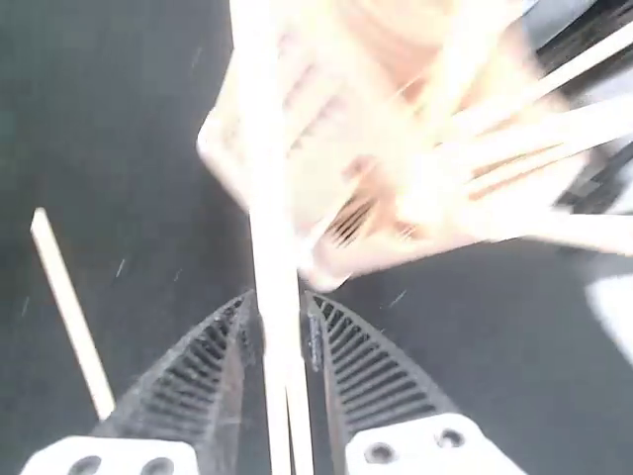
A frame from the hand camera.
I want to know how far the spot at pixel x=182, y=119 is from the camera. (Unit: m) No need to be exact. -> 0.29
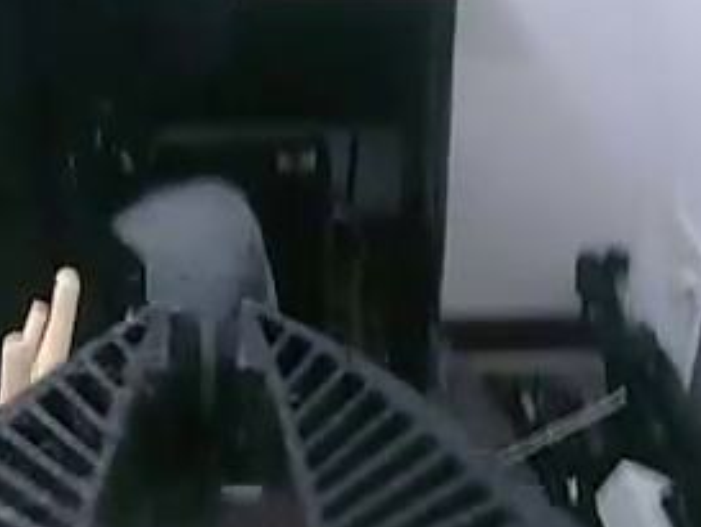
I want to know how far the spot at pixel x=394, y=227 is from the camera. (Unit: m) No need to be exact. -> 1.47
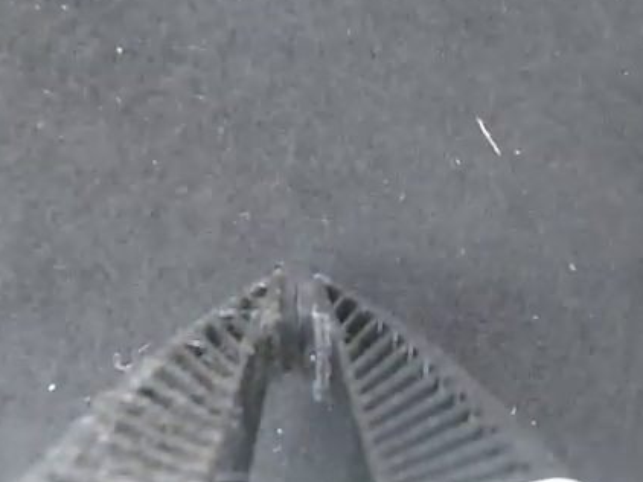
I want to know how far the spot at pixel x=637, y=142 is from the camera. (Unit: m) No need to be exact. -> 0.15
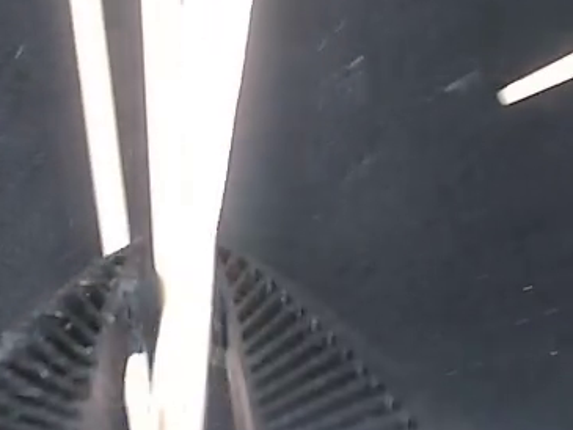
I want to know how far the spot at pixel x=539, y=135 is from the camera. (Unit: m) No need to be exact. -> 0.20
